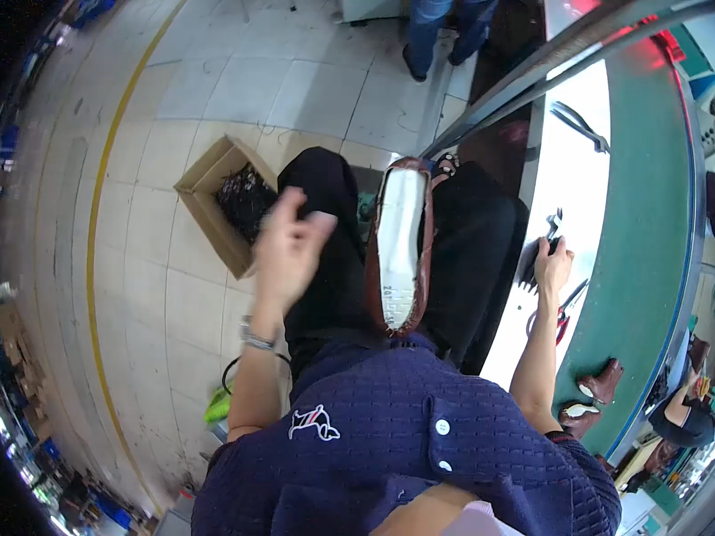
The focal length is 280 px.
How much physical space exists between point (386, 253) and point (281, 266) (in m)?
0.13

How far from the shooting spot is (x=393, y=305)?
0.35 metres

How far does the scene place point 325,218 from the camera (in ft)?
0.98

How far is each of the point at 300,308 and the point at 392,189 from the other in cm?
29.0

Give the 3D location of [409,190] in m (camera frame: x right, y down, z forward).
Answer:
(0.063, -0.096, 0.326)

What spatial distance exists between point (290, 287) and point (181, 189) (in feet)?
2.62

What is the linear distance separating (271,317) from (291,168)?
27.2 cm

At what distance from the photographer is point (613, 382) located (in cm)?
48.1

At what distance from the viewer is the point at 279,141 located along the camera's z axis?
44.68 inches

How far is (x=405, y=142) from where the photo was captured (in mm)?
1162

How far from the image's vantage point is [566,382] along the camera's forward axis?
0.52 metres

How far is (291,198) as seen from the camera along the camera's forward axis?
0.32 meters

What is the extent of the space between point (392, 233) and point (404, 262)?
0.124 feet

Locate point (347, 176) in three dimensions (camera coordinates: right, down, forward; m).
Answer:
(-0.020, -0.165, 0.477)

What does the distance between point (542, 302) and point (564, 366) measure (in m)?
0.32

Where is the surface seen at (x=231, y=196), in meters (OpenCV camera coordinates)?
(-0.570, -0.317, 1.113)

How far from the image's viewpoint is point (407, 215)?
0.33 meters

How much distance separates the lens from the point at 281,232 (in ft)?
1.00
